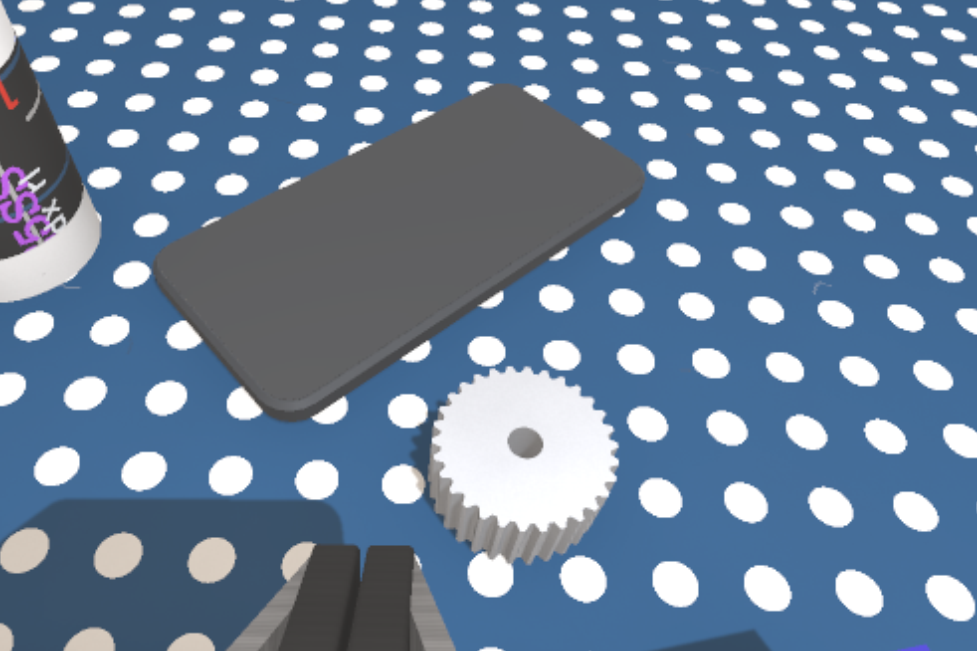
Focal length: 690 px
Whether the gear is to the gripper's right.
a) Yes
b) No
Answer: a)
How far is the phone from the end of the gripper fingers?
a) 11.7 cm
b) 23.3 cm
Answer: a)
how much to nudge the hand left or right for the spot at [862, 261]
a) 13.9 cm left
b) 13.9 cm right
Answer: b)
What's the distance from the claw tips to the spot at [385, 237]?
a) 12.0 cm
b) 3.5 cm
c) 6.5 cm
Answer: a)
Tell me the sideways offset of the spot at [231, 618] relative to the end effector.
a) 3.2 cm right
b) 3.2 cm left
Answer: b)
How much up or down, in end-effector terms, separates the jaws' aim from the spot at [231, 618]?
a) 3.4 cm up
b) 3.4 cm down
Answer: b)
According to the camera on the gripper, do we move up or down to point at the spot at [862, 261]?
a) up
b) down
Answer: a)
